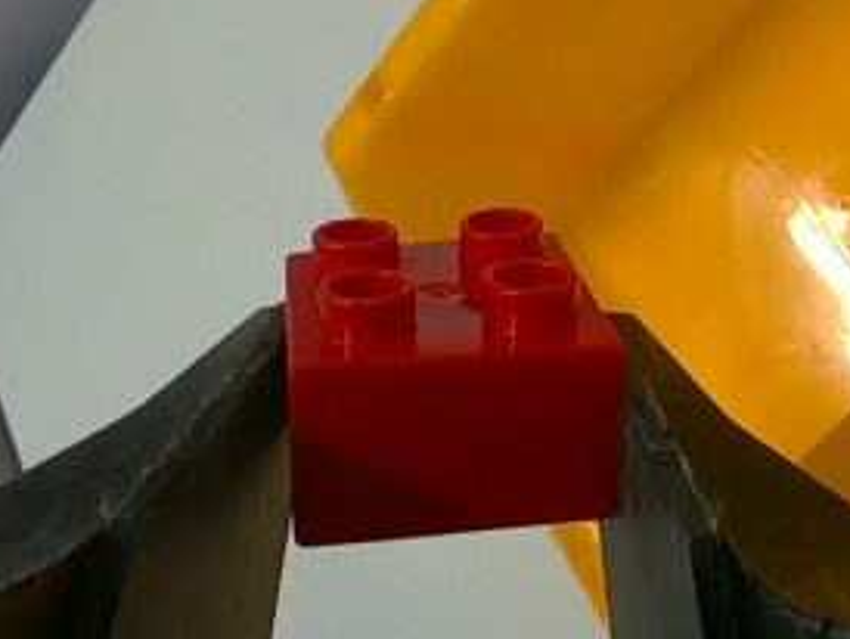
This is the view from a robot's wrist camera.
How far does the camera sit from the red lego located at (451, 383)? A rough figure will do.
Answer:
about 11 centimetres
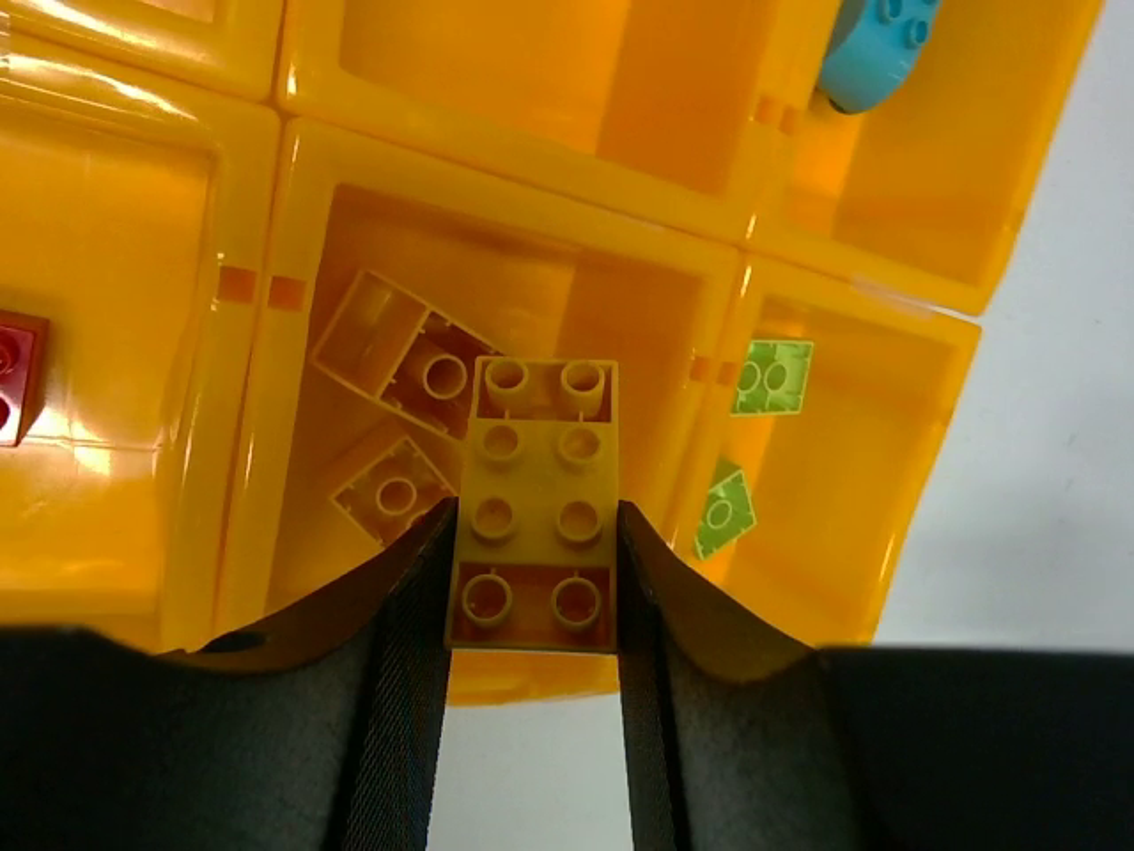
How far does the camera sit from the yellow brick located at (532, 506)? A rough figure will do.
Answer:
about 14 centimetres
